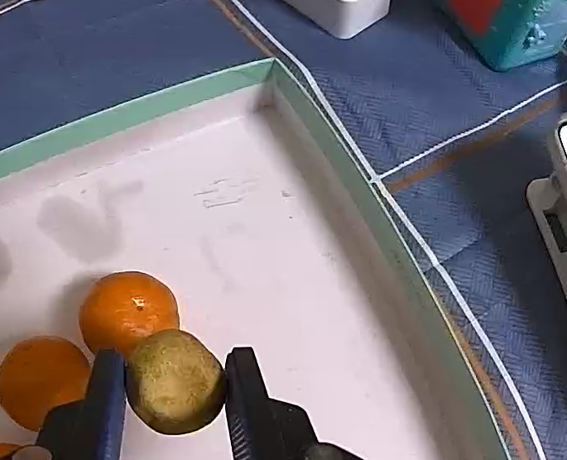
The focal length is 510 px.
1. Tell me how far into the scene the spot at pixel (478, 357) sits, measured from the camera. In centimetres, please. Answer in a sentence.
It's roughly 19.2cm from the lens.
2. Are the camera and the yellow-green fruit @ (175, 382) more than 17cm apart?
no
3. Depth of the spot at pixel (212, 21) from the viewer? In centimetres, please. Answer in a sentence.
It's 27.0cm away.
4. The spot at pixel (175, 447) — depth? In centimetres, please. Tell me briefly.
16.8cm, roughly.
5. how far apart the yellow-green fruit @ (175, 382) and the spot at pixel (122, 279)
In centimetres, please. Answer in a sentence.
It comes to 7.4cm.
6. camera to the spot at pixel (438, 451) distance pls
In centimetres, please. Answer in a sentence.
That's 17.3cm.
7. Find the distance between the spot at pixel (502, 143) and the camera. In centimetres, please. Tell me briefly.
About 24.3cm from the camera.
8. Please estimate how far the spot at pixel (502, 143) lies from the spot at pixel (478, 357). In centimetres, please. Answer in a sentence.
They're about 11.2cm apart.
